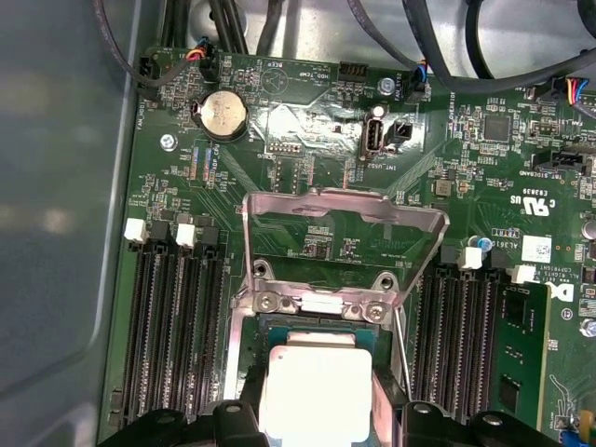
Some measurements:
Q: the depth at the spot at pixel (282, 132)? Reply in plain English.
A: The estimated depth of the spot at pixel (282, 132) from the camera is 16.5 cm.
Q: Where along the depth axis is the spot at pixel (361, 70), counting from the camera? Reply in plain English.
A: The spot at pixel (361, 70) appears at a camera distance of 16.3 cm.
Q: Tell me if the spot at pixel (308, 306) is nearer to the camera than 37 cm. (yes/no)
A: Yes
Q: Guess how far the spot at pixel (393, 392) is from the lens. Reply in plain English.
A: The spot at pixel (393, 392) has a depth from the camera of 12.4 cm.
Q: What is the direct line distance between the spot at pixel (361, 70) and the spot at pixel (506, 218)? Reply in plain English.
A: Measured point to point, the spot at pixel (361, 70) and the spot at pixel (506, 218) are 9.2 cm apart.
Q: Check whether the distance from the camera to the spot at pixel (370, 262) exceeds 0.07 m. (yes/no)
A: Yes
